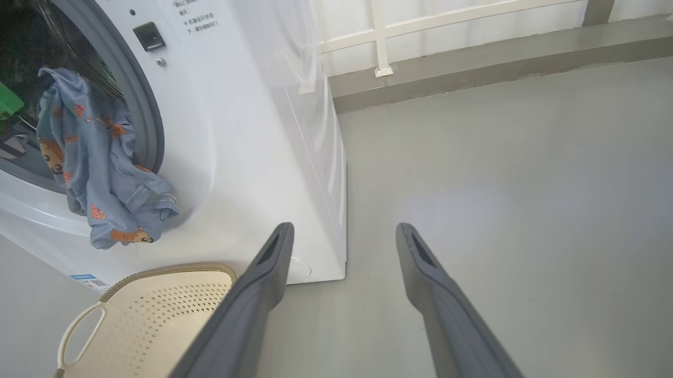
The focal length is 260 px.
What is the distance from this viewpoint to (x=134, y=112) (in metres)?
0.265

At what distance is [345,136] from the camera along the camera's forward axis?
0.844 m

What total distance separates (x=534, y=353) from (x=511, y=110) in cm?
67.2

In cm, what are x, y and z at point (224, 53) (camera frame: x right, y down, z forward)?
(-9.7, -11.5, 21.4)

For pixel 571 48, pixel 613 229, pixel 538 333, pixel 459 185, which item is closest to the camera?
pixel 538 333

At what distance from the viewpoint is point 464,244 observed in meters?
0.456

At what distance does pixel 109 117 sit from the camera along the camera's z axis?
0.295 metres

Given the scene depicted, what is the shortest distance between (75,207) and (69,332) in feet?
0.677

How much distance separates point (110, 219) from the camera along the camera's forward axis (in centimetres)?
29.1

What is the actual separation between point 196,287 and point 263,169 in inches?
11.41

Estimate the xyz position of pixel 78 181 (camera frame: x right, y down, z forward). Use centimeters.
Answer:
(-31.1, -0.9, 29.1)

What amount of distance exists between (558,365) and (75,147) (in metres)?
0.632

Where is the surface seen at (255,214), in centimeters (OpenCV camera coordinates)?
(-11.1, 3.5, 34.2)

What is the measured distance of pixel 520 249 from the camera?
0.422 m

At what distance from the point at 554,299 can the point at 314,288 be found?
36.4cm

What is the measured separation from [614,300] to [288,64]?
527mm

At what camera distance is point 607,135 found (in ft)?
1.874

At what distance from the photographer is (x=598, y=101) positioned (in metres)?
0.684

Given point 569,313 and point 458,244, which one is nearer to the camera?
point 569,313

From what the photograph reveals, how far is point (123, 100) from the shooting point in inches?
11.53

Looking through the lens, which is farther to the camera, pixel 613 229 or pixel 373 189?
pixel 373 189

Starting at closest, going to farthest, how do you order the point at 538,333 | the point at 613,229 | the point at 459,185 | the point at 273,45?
the point at 273,45 < the point at 538,333 < the point at 613,229 < the point at 459,185

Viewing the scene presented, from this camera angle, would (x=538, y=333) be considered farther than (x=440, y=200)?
No
